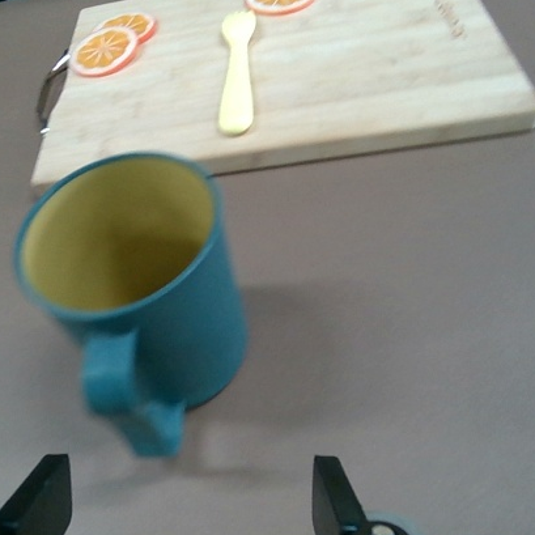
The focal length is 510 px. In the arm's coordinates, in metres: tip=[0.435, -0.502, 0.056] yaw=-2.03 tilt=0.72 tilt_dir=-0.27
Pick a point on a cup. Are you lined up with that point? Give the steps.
Cup: at (134, 281)
Where the gripper would land if lowered straight down: (225, 531)
Offset right in the picture ≈ -0.043 m
Offset up in the picture ≈ 0.123 m
Picture right, in the arm's axes = (cos(yaw), sin(yaw)) = (cos(-2.03), sin(-2.03)) = (-0.443, -0.896)
Picture up, in the arm's axes = (-sin(yaw), cos(yaw)) = (0.896, -0.443)
Move = offset right · picture right + offset up · picture up = -0.043 · (-0.443, -0.896) + 0.123 · (0.896, -0.443) = (0.129, -0.016) m
New position = tip + move = (0.435, -0.502) + (0.129, -0.016) = (0.564, -0.518) m
Length of the move = √(0.129² + (-0.016)²) = 0.130 m
Lined up (within 0.02 m)? 0.130 ≥ 0.02, so no
